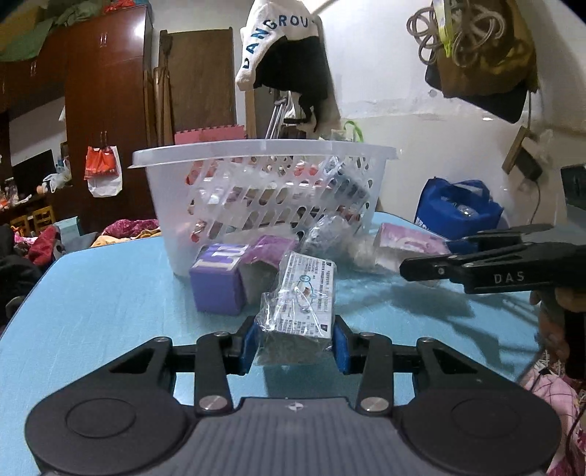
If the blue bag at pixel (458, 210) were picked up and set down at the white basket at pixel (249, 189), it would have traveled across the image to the left.
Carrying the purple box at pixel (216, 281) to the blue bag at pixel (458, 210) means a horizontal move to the right in the frame.
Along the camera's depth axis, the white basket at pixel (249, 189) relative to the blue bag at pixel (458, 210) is closer.
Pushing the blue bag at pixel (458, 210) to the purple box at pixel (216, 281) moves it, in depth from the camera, closer
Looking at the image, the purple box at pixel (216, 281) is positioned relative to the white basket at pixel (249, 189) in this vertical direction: down.
